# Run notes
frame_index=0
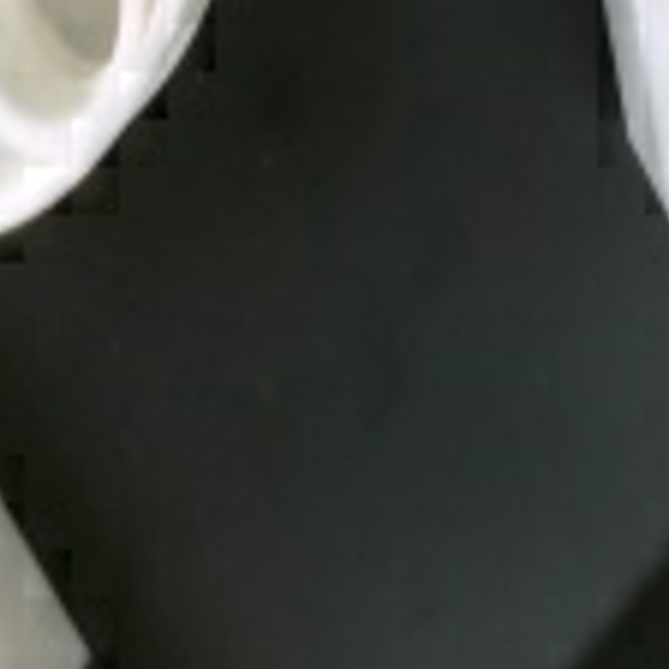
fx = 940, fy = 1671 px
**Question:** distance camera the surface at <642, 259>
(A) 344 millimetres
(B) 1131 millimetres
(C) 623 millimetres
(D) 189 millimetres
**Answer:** D

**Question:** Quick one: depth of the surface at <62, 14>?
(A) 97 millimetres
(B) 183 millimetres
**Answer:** B

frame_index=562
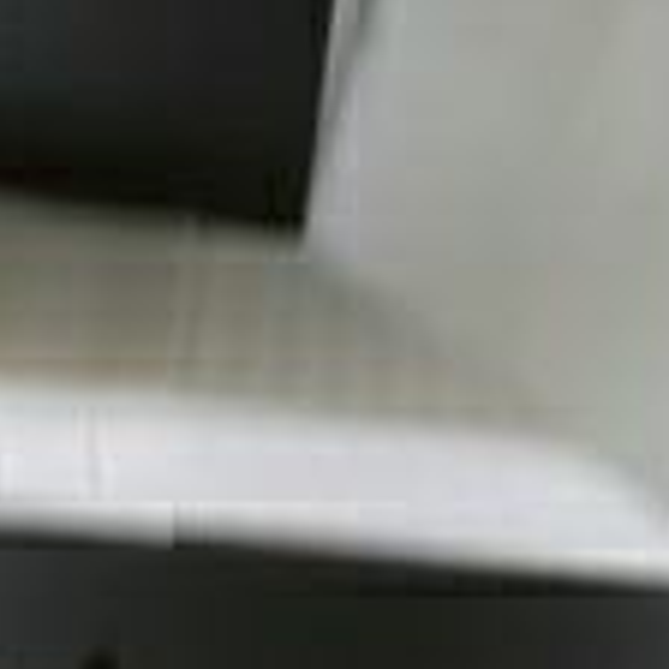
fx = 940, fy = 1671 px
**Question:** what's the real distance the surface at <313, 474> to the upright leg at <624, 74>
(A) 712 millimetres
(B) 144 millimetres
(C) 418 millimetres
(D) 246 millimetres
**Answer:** B

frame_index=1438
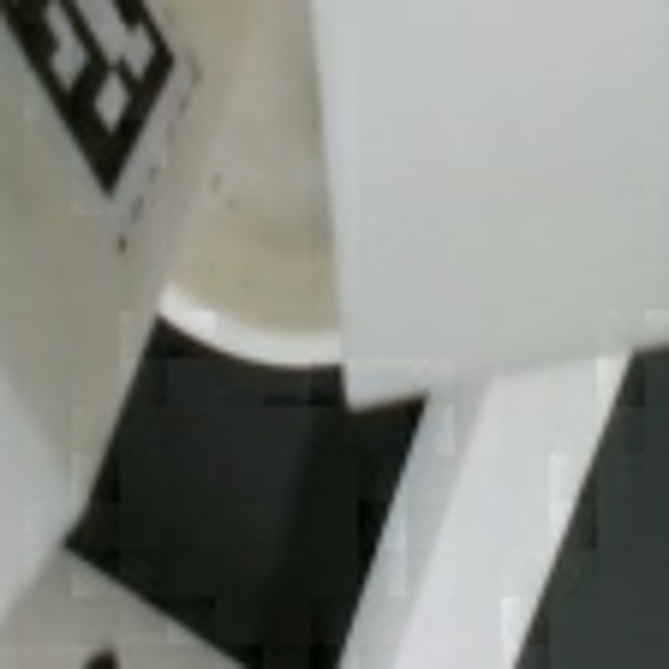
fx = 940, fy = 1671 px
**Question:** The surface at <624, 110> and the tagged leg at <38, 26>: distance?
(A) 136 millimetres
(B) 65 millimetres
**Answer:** B

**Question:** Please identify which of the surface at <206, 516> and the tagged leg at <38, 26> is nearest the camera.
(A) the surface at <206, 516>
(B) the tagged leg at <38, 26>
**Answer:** B

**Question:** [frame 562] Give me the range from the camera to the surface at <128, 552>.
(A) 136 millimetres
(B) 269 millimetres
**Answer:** B

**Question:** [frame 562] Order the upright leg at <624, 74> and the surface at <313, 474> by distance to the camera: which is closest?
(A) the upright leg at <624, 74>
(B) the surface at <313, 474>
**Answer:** A

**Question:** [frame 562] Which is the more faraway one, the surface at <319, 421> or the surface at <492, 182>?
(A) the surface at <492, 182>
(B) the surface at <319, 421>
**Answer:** B

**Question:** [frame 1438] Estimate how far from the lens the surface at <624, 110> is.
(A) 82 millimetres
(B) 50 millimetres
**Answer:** A

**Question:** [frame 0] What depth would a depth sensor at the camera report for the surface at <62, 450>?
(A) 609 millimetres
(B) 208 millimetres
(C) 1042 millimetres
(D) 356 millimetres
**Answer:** B

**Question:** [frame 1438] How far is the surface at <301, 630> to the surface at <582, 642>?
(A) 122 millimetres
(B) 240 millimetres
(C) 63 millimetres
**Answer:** C

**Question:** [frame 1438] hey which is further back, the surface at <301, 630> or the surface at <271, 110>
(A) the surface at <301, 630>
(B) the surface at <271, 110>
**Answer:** A

